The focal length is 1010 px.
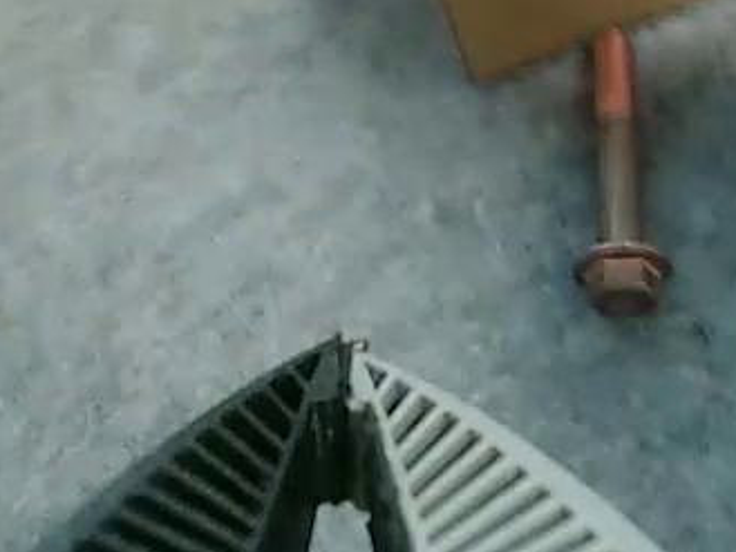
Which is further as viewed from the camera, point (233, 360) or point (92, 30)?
point (92, 30)

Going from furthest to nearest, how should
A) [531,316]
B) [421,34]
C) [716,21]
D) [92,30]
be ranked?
[92,30], [421,34], [716,21], [531,316]

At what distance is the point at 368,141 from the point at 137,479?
6.44 inches

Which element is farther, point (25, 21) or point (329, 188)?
point (25, 21)

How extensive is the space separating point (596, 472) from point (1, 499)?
136mm

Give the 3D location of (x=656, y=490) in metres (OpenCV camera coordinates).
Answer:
(0.056, 0.042, 0.199)

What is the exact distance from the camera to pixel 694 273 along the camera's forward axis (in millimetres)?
216

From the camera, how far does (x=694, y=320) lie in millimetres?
212

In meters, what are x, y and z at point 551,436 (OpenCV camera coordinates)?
(0.038, 0.033, 0.209)

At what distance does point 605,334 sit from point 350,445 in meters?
0.106

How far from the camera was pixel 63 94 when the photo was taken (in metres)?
0.296

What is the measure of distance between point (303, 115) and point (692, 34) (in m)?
0.101

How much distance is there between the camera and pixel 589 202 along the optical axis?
0.231m

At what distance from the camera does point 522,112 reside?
24.7cm

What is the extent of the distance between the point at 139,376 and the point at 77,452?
0.022 metres

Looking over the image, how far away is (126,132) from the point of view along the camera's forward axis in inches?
11.10

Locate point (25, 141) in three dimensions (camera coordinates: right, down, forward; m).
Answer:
(-0.098, -0.039, 0.292)

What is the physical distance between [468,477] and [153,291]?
16.4 centimetres

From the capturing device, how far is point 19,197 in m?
0.282

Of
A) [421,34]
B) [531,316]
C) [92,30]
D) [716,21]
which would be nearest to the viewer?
[531,316]

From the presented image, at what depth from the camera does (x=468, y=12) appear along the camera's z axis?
0.228m

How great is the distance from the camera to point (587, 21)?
0.792 ft
